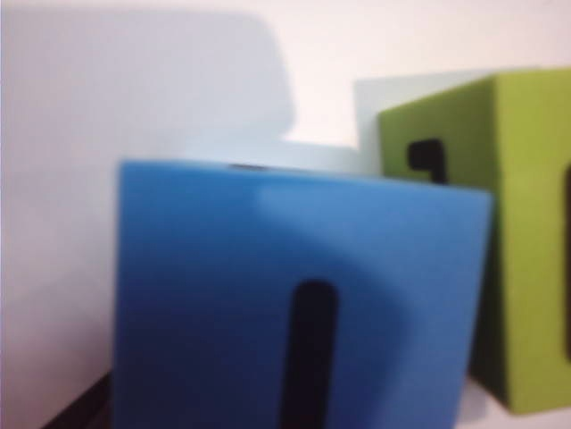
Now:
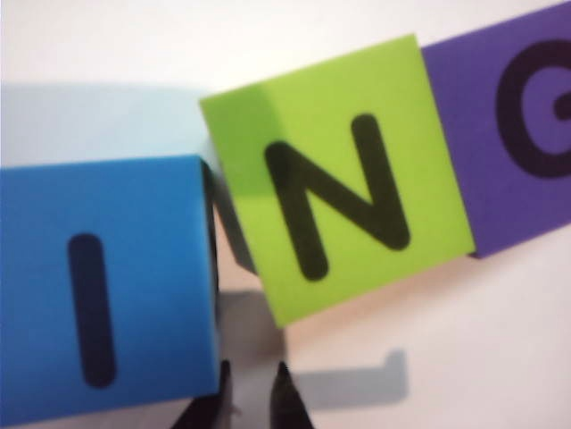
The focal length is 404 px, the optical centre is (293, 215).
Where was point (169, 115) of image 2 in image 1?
[350, 79]
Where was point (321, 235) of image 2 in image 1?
out of view
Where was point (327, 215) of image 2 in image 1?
out of view
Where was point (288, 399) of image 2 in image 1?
on the gripper
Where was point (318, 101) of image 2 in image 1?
out of view
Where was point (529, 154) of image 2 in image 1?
out of view
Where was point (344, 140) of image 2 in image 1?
out of view
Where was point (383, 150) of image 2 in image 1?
out of view
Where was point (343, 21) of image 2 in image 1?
out of view
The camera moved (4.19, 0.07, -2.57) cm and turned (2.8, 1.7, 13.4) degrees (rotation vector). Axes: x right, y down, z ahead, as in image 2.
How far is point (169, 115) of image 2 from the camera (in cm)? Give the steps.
In image 1: (350, 79)
Lens distortion: small
Without the rotation = (350, 79) rotated by (-2.8, -1.7, -13.4) degrees = (307, 93)
Shift in x = 307 - 169 = 138 px
Pixels from centre = 307 - 293 = 14 px
Depth = (focal length × move right - pixels from centre × move ahead) / shift = (404 × 4.19 - 14 × (-2.57)) / 138 = (1692.76 - (-35.98)) / 138 = 1728.74 / 138 = 12.5 cm
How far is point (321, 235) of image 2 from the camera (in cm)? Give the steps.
In image 1: out of view, so can't triangulate
Estimated depth ≈ 8.5 cm
